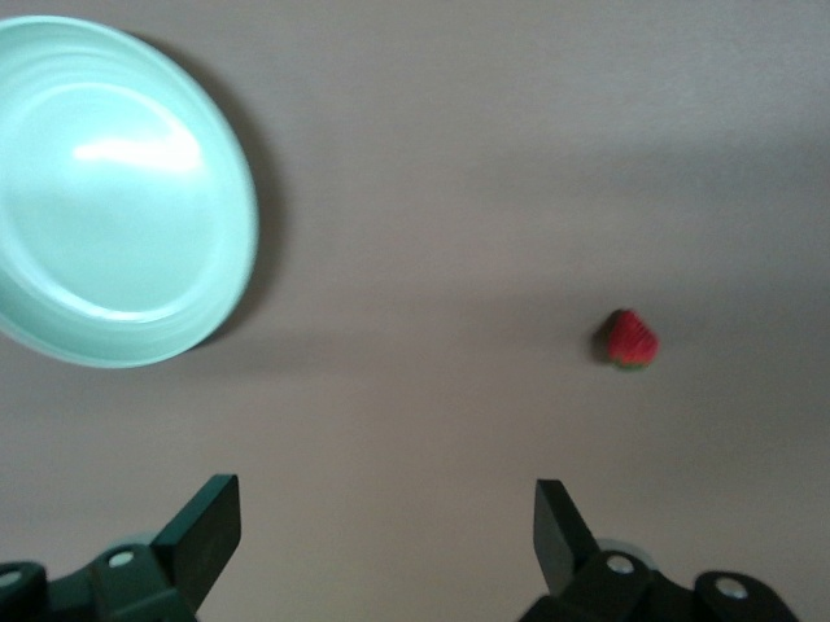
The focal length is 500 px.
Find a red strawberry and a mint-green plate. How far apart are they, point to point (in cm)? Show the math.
Red strawberry: pixel (632, 342), depth ≈ 31.4 cm
Mint-green plate: pixel (127, 204), depth ≈ 30.8 cm
Difference in the image plane ≈ 32.5 cm
Depth difference = 31.4 - 30.8 = 0.6 cm
Distance = √(difference in the image plane² + depth difference²) = √(32.5² + 0.6²) = 32.5 cm
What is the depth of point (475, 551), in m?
0.40
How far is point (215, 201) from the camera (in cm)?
30.2
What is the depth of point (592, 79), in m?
0.29
